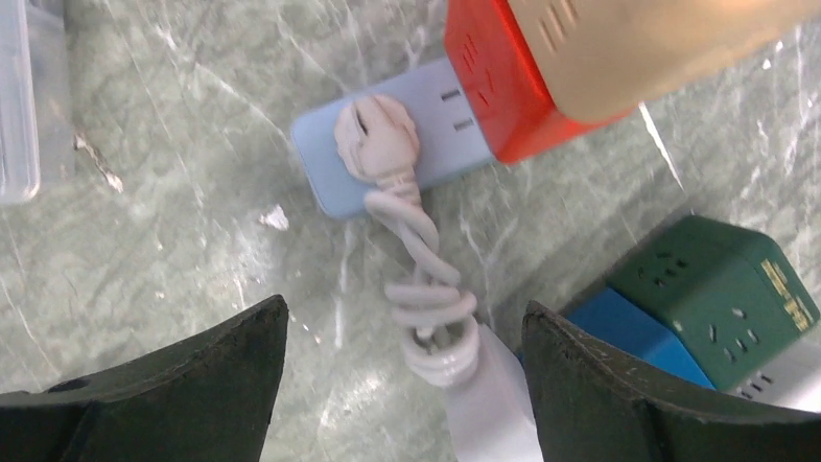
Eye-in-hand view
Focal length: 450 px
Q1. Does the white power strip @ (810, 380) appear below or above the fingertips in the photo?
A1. below

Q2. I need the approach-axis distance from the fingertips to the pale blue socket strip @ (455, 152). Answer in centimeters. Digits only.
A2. 6.5

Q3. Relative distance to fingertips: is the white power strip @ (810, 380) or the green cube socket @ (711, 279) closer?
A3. green cube socket

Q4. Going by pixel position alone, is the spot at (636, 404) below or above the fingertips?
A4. below

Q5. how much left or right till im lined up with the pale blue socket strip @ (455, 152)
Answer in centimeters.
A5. 1.9 to the right

